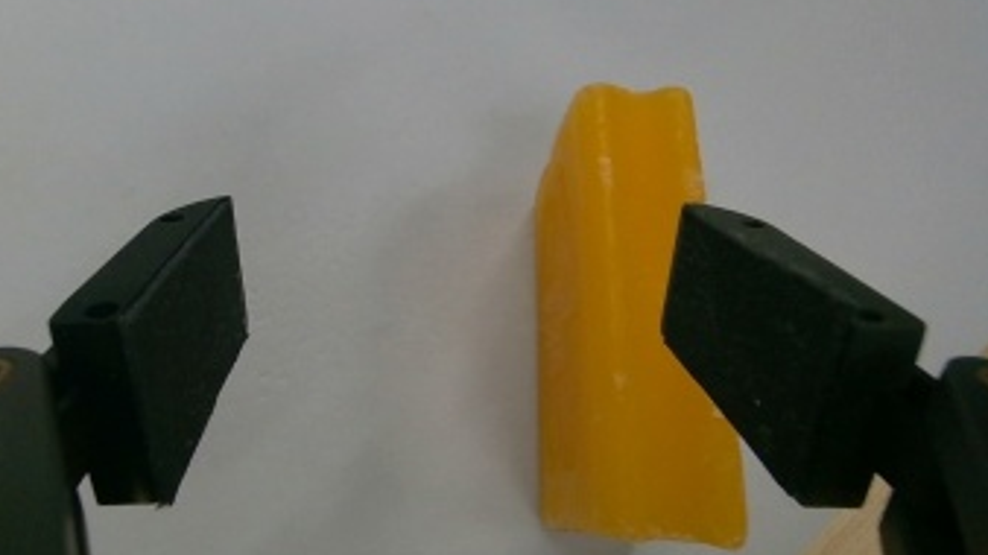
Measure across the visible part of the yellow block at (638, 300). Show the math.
True size ≈ 10.2 cm
Edge pixels: (634, 94), (643, 537)
Size in the image = sqrt((643 - 634)^2 + (537 - 94)^2) = 443 px
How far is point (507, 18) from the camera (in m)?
0.25
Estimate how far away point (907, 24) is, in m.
0.26
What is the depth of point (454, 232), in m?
0.22
